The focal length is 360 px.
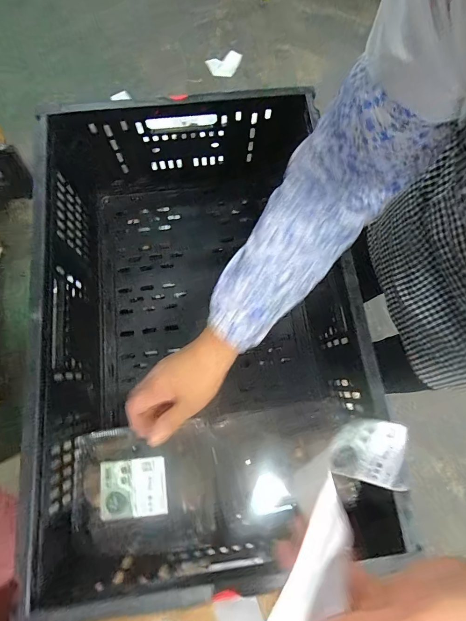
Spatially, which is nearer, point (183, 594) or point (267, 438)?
point (183, 594)

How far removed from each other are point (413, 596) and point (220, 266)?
20.52 inches

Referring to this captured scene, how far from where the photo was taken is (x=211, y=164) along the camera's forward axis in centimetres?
63.5

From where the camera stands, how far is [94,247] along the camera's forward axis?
26.26 inches

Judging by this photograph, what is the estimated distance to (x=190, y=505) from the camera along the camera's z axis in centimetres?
45.8

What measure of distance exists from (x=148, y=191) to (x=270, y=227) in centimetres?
41.9

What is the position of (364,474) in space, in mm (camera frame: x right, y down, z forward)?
(124, 152, 358)

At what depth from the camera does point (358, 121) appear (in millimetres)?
263

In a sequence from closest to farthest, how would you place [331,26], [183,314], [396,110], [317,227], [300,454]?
[396,110] → [317,227] → [300,454] → [183,314] → [331,26]

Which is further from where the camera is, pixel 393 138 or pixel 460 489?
pixel 460 489

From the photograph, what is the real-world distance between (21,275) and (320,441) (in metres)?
1.120

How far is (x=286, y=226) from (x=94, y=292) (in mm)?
438

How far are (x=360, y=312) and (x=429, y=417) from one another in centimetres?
97.5

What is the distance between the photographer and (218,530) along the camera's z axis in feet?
1.476

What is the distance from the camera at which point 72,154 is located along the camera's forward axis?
22.53 inches

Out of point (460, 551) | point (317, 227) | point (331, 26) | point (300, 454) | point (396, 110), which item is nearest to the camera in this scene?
point (396, 110)

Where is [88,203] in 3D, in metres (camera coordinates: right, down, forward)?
(-0.283, -0.213, 0.672)

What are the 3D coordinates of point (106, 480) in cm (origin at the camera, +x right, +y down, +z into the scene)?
(-15.3, 20.0, 45.3)

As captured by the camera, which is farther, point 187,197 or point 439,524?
point 439,524

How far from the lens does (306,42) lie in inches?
53.89

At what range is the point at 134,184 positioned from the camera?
672 millimetres

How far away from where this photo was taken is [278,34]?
1.344m

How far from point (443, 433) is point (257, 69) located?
5.010ft
